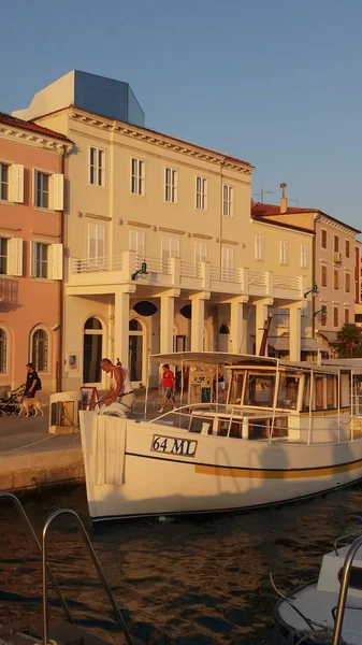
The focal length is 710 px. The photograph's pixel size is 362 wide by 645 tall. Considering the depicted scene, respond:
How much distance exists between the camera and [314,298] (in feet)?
144

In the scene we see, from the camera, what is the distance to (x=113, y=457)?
43.3ft

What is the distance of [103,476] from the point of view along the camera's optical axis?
13.2m

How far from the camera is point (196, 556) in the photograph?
38.4 feet

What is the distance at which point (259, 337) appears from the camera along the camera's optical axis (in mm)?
35094

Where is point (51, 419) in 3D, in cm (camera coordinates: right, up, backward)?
(-338, -252, -1845)

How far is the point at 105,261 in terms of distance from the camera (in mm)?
30359

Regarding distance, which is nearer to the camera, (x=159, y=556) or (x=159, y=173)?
(x=159, y=556)

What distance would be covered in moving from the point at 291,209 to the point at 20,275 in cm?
2456

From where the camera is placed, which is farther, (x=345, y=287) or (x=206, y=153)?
(x=345, y=287)

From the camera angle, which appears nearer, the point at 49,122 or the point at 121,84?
the point at 49,122

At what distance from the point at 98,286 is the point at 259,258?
1376cm

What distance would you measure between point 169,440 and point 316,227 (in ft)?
109

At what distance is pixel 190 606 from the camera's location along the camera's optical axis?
30.9ft

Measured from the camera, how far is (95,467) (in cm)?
1320

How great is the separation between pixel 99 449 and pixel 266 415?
168 inches

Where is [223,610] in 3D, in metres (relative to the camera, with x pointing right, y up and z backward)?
(0.56, -3.77, -9.32)

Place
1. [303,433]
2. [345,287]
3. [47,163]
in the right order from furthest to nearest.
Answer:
[345,287]
[47,163]
[303,433]

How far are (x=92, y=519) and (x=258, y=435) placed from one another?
4.24 metres

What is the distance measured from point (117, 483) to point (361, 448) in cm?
726

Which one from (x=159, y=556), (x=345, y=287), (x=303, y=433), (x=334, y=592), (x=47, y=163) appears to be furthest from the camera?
(x=345, y=287)

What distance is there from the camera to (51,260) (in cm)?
2853

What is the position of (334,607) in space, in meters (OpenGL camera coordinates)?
(1.51, -2.81, -7.01)
